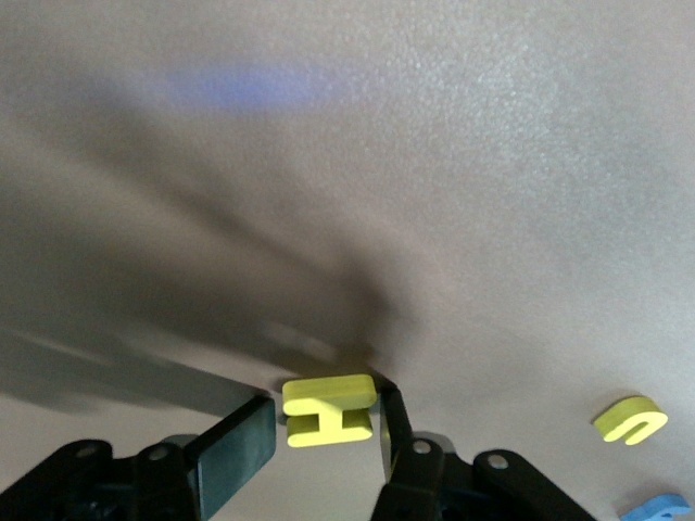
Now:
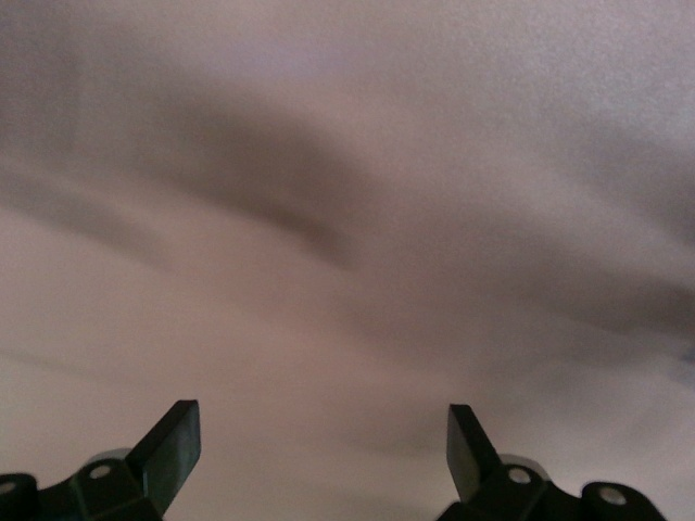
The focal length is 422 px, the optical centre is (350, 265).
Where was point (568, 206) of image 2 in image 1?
[373, 137]
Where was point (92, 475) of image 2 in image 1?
on the gripper
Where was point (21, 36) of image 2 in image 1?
out of view
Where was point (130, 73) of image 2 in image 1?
out of view
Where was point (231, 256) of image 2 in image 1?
out of view
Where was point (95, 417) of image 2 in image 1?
out of view
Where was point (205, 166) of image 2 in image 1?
out of view
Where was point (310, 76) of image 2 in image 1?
out of view
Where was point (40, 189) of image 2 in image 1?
out of view
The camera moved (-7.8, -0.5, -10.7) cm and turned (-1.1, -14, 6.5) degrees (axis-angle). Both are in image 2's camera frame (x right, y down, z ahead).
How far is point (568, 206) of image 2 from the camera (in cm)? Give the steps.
In image 1: (373, 137)
Lens distortion: small
Without the rotation = (373, 137) rotated by (1.1, 14, -6.5) degrees = (464, 115)
Parallax in x = 464 - 568 = -104 px
Pixels from centre = 464 - 350 = 114 px
Depth = (focal length · move right - pixels from centre · move ahead) / parallax = (422 · (-7.8) - 114 · (-10.7)) / (-104) = (-3291.6 - (-1219.8)) / (-104) = -2071.8 / (-104) = 19.9 cm
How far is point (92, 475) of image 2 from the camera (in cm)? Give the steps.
In image 1: it moves with the camera, so can't triangulate
Depth by eye ≈ 10.2 cm
